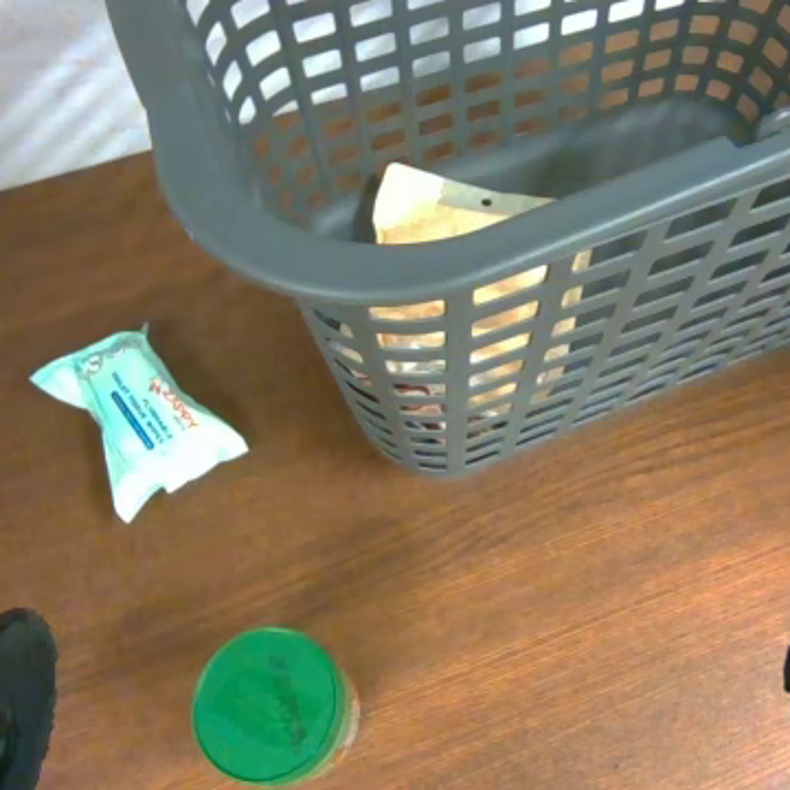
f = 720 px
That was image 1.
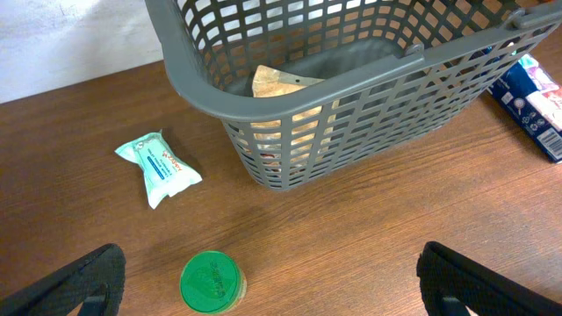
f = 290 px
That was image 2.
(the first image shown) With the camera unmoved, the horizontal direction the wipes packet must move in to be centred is right.
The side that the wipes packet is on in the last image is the left.
